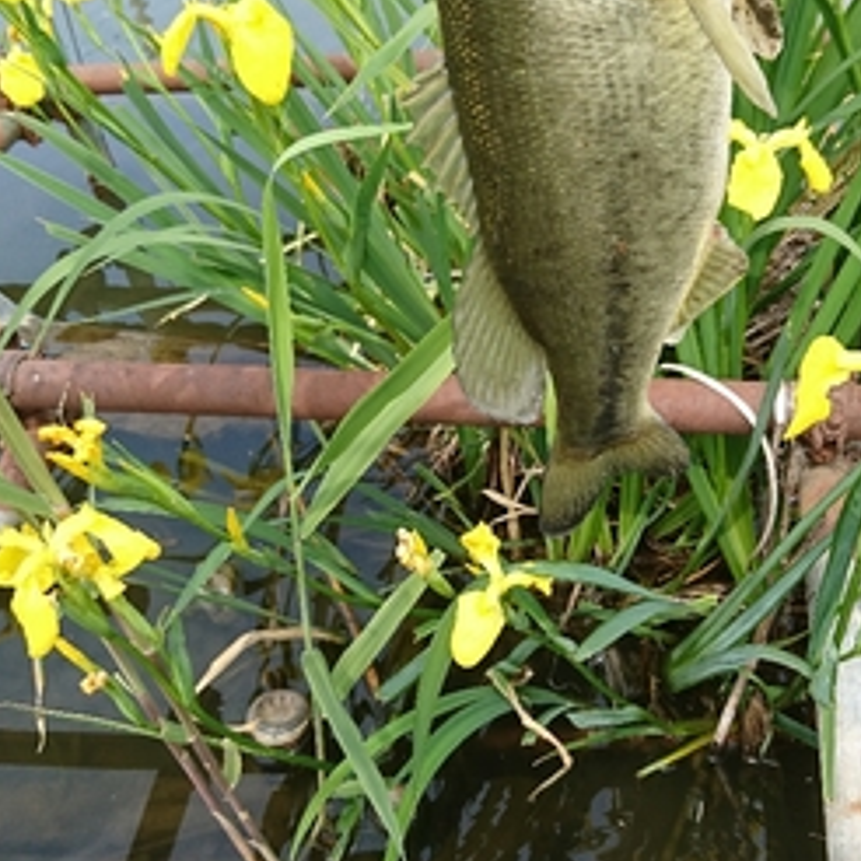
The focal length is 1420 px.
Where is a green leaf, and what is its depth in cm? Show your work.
Position in the image: (379, 421)
Edge pixels: (306, 533), (449, 323)
Apparent span = sqrt((449 - 306)^2 + (533 - 323)^2) = 254 px
Real span: about 14.0 cm
Depth = focal length * real span / apparent span = 1420 * 14.0 / 254 = 78.3 cm
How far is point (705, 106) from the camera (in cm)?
62.6
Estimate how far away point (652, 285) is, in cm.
68.5
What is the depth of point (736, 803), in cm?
106.0
